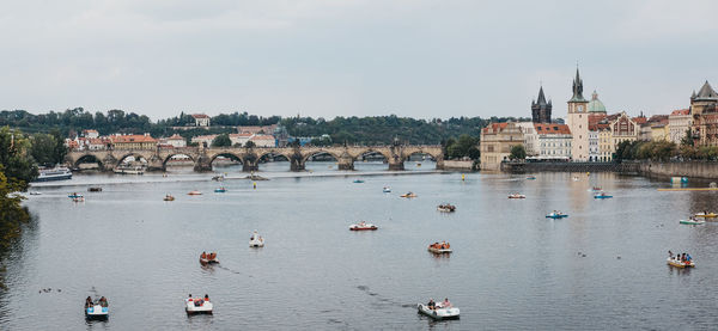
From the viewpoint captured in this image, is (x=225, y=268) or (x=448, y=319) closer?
(x=448, y=319)

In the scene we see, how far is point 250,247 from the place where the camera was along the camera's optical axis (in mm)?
74875

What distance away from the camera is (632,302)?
51875 millimetres

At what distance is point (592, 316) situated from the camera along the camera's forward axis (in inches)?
1935

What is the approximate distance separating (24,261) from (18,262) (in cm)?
82

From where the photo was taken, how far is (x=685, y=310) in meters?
50.0

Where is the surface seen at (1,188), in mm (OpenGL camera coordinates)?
(-17181, -1094, -44906)

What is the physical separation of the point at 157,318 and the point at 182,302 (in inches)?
140

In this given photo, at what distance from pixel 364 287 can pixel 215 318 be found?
35.9 ft

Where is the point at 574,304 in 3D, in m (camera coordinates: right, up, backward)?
(12.02, -7.73, -51.97)

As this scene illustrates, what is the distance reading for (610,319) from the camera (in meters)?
48.3

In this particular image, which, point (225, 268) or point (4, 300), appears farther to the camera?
point (225, 268)

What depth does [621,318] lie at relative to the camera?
4841cm

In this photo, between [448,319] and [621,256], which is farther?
[621,256]

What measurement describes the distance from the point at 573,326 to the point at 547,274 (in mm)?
14086

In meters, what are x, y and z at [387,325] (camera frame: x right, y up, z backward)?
(1.44, -8.19, -47.69)

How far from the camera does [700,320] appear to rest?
4762cm

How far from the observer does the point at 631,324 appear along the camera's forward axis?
4722cm

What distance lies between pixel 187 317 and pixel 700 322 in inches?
1048

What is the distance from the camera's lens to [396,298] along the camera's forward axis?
53844 mm

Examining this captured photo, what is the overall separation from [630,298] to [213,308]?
2348cm
